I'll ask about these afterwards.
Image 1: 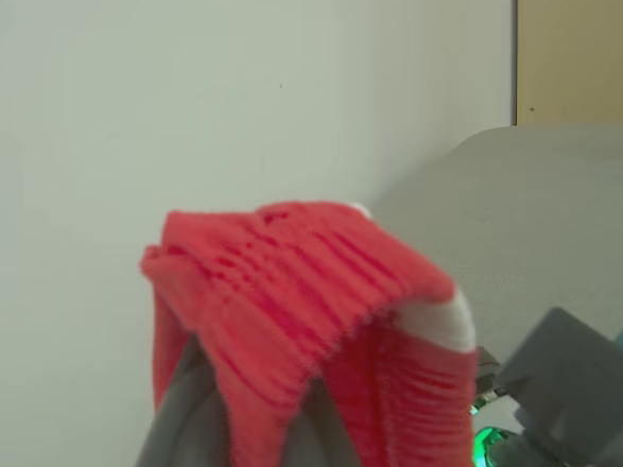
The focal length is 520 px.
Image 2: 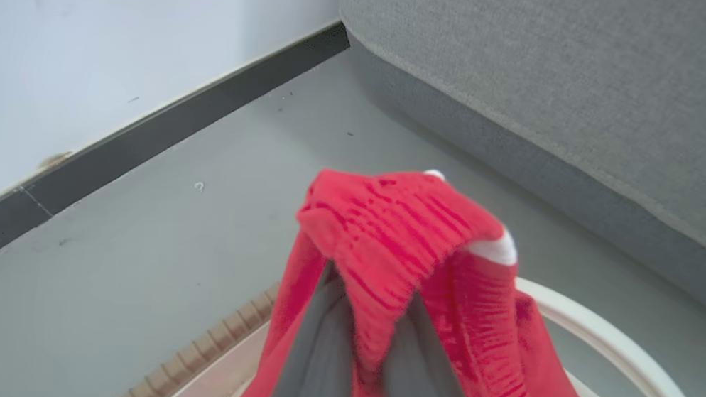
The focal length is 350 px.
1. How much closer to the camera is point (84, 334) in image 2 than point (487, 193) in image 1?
71.2 cm
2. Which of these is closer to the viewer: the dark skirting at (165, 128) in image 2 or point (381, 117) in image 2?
the dark skirting at (165, 128) in image 2
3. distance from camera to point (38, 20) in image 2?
around 23.8 cm
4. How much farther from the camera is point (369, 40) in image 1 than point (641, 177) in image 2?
84.5 cm
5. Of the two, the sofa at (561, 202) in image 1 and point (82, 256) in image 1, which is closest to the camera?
point (82, 256) in image 1
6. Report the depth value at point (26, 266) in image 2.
around 29.4 cm
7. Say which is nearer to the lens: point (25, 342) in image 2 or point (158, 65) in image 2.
point (25, 342) in image 2
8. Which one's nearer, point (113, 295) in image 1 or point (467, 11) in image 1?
point (113, 295) in image 1
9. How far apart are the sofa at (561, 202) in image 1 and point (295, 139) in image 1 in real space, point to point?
around 44.0 cm
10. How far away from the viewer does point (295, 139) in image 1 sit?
around 88.1 cm
